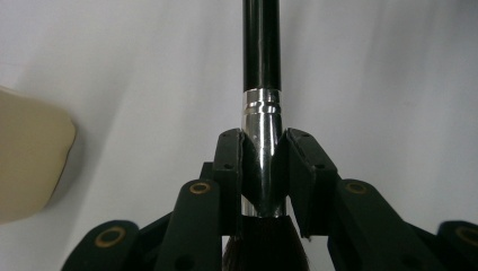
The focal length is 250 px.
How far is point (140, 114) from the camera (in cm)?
18.6
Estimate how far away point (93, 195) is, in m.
0.181
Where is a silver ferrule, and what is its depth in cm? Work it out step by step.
Position in the image: (263, 202)
Opposite edges: (263, 89), (263, 216)
Apparent size = 216 - 89 = 127 px
True size ≈ 4.3 cm
Depth = focal length · true size / apparent size = 250 · 4.3 / 127 = 8.5 cm
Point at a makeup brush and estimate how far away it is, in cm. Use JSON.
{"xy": [266, 248], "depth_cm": 7.6}
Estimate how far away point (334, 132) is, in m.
0.167
